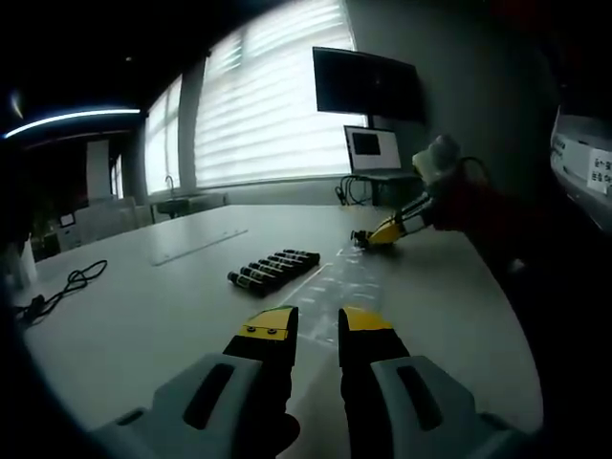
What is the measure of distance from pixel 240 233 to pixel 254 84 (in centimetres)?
177.9

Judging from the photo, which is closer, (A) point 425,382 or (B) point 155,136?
(A) point 425,382

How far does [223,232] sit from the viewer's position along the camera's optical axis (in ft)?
2.088

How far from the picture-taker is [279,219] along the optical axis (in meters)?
0.760

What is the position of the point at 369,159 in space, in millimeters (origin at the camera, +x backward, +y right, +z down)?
(-1005, 291, -367)

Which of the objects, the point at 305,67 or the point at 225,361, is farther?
the point at 305,67

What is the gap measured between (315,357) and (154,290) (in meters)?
0.336

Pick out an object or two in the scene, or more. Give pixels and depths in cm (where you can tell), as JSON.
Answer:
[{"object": "laptop", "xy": [371, 151], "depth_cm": 101.0}, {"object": "monitor", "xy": [363, 84], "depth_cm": 96.2}, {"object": "black cable", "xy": [69, 283]}]

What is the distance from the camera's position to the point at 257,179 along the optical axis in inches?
71.39

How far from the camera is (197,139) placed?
2.089 metres

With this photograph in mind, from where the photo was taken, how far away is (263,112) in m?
1.647

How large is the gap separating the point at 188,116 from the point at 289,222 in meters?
2.646

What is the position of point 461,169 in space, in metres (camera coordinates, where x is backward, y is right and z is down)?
(-0.237, 0.220, -0.088)

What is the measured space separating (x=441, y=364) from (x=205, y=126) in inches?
107.94

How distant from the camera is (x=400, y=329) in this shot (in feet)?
0.574

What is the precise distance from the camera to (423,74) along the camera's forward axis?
2.901 feet

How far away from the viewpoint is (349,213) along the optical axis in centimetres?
78.8
